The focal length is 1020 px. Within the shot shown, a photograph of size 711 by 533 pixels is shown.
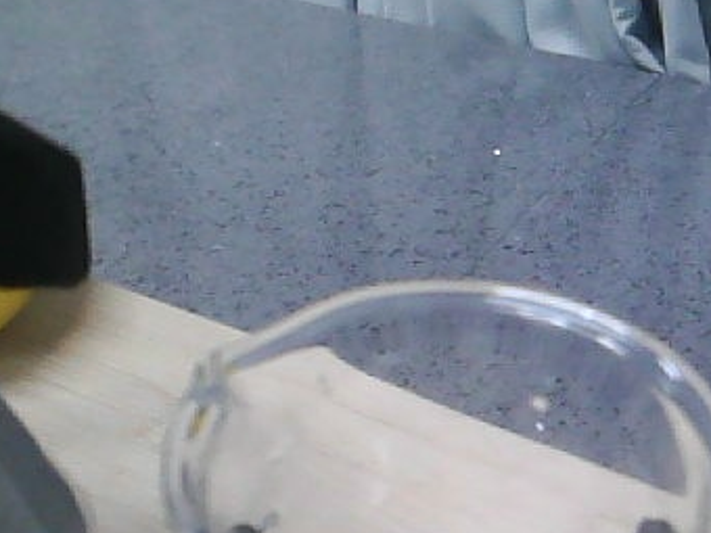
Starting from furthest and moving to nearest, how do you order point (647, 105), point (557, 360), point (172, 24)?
1. point (172, 24)
2. point (647, 105)
3. point (557, 360)

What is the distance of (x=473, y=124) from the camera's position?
0.51 m

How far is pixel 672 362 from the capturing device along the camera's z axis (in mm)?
302

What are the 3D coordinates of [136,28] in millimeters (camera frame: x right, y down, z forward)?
(-127, -139, 629)

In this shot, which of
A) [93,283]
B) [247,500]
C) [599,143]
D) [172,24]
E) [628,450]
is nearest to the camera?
[247,500]

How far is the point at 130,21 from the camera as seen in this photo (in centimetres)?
64.0

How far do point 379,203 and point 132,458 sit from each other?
0.19 metres

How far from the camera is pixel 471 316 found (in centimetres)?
11.5

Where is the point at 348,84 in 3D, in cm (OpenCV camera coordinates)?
(-0.3, -9.7, 55.5)

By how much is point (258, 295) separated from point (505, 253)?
99 mm

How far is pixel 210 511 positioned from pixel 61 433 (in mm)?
203

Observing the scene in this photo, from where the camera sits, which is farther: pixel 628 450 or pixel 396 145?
pixel 396 145

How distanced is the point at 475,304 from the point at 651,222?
320 millimetres

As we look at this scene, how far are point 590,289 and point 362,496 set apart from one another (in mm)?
261

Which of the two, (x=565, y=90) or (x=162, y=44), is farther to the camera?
(x=162, y=44)

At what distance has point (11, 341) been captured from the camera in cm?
33.3

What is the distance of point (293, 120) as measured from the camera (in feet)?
1.70

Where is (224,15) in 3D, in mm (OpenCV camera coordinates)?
(-79, -153, 647)

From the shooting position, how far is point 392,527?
14.5 cm

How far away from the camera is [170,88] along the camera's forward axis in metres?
0.55

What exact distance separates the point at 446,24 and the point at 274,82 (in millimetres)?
126

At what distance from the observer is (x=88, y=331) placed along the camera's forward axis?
336 mm

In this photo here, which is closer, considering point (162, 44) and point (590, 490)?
point (590, 490)
